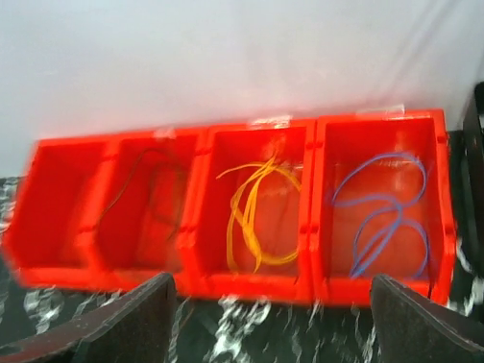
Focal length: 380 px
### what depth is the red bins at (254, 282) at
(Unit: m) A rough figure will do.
I'd say 0.37 m.

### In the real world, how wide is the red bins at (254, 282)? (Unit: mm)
Close to 183 mm.

